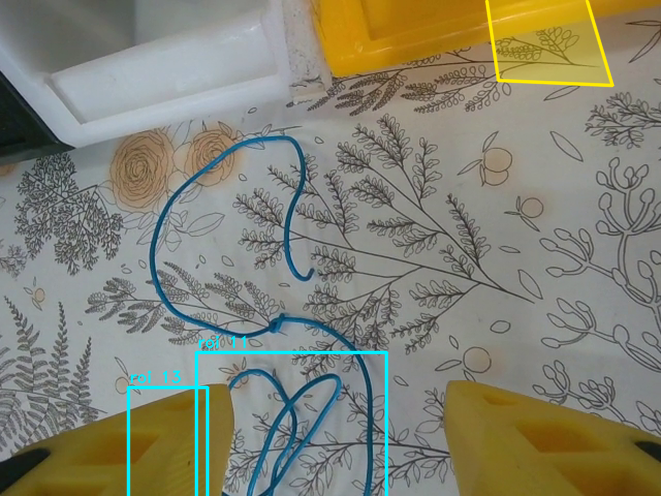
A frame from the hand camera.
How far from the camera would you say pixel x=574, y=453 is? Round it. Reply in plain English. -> The estimated depth of pixel x=574, y=453 from the camera is 6 centimeters.
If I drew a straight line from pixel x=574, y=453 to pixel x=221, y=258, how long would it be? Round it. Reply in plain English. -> A straight line from pixel x=574, y=453 to pixel x=221, y=258 would be 15 centimeters long.
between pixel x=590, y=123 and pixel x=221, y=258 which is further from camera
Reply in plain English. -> Of pixel x=590, y=123 and pixel x=221, y=258, the more distant from the viewpoint is pixel x=221, y=258.
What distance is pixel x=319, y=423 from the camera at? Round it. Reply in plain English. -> Along the camera's viewing axis, pixel x=319, y=423 is 15 centimeters out.
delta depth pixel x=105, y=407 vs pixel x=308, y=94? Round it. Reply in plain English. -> Pixel x=105, y=407 sits deeper in the scene than pixel x=308, y=94, by 6 centimeters.
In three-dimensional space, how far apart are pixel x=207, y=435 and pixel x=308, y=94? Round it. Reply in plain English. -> The direct distance between pixel x=207, y=435 and pixel x=308, y=94 works out to 11 centimeters.
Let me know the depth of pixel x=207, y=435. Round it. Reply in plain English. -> Along the camera's viewing axis, pixel x=207, y=435 is 8 centimeters out.
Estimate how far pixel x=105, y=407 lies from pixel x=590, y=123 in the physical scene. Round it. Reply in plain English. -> The Euclidean distance from pixel x=590, y=123 to pixel x=105, y=407 measures 23 centimeters.
